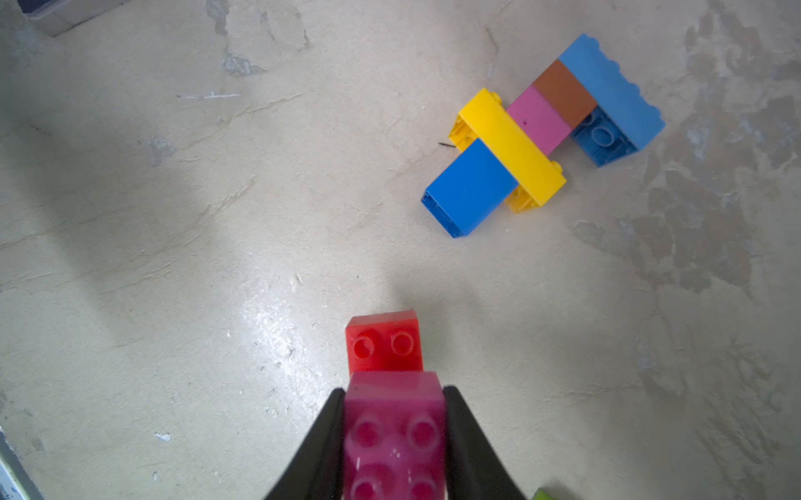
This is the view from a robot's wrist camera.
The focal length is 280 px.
How close are the fingertips to the pink brick near [393, 401], distance-wise? (in centimetres)
About 1.9 cm.
